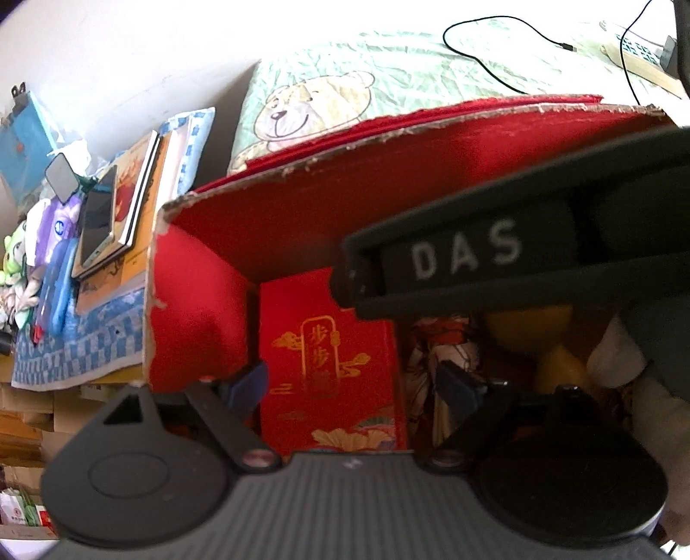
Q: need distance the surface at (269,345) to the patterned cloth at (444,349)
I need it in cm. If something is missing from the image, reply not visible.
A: ~10.3cm.
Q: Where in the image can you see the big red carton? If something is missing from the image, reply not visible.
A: (199,328)
